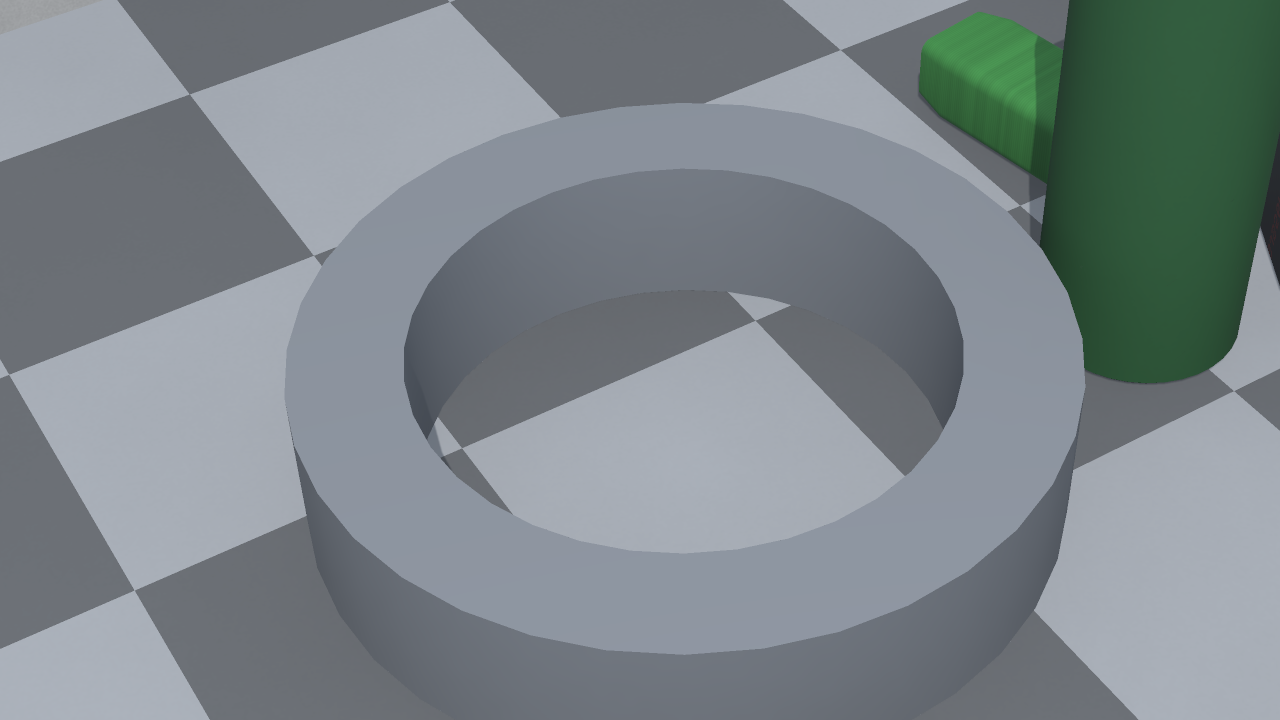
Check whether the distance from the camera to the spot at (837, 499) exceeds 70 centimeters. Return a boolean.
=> false
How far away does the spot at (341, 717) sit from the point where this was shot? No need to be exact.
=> 30 centimeters
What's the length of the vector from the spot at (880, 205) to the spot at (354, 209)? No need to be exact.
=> 9 centimeters
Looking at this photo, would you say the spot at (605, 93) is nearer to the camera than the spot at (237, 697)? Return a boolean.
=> false
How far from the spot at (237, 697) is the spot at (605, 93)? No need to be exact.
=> 14 centimeters
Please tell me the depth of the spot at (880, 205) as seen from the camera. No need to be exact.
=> 33 centimeters
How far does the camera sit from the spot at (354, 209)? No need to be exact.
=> 37 centimeters
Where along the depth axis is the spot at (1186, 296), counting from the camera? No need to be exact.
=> 32 centimeters
